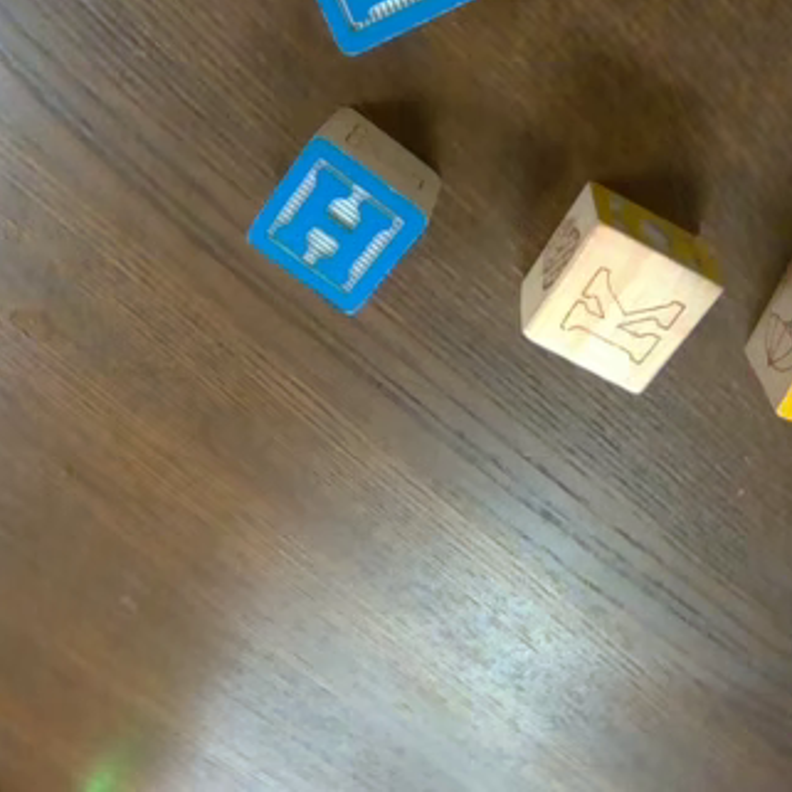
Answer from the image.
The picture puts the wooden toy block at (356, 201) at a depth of 7 inches.
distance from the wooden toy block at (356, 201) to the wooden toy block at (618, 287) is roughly 2 inches
